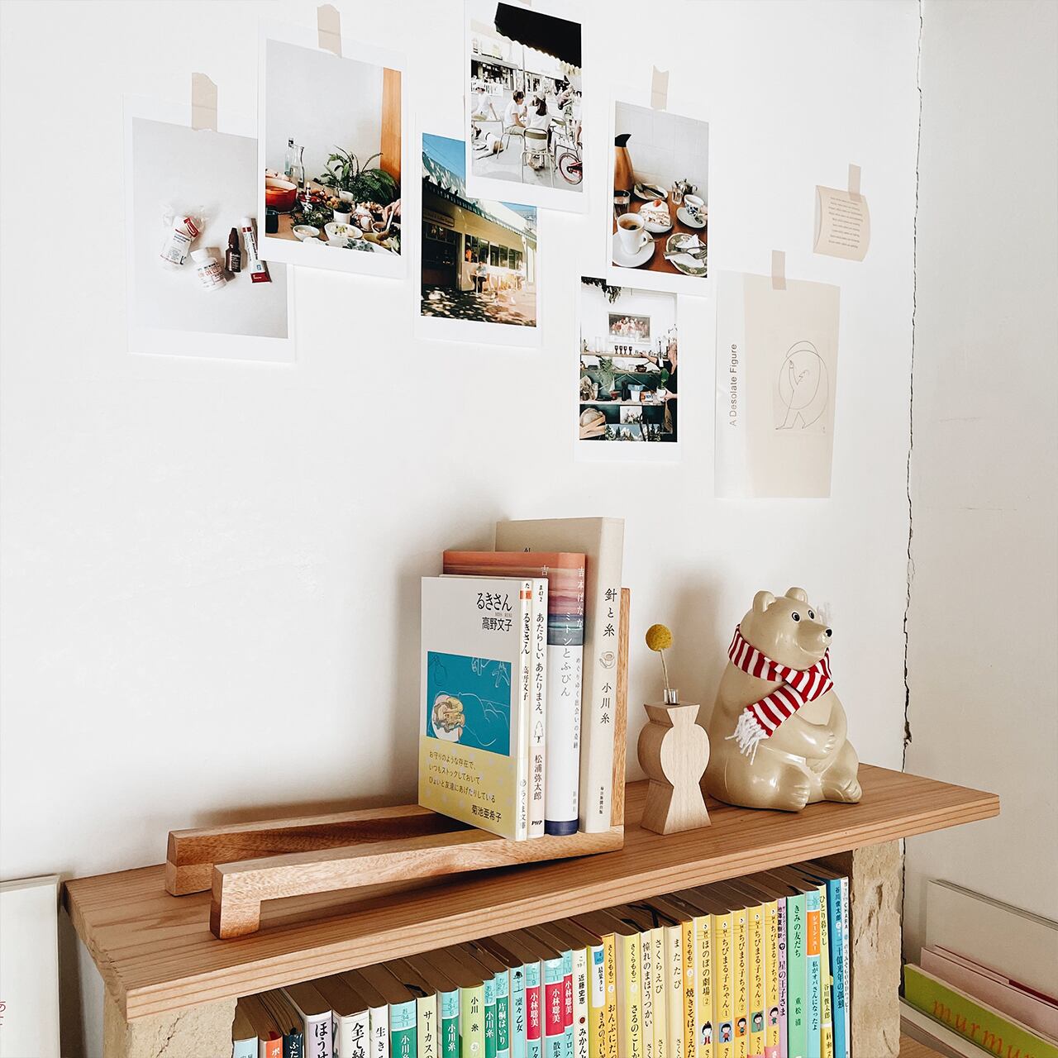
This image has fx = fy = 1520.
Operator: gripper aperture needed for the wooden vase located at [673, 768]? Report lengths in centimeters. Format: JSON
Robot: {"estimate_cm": 4.0}
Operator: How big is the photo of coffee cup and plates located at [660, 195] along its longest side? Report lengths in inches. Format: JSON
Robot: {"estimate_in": 5.1}
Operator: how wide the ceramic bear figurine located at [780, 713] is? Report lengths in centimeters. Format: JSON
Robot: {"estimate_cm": 8.9}
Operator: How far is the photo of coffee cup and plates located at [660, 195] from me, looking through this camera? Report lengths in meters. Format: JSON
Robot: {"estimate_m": 1.113}
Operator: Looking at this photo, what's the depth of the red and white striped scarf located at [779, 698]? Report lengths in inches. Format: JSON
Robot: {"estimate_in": 40.3}
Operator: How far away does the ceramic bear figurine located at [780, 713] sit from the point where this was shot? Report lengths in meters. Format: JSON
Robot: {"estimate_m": 1.024}
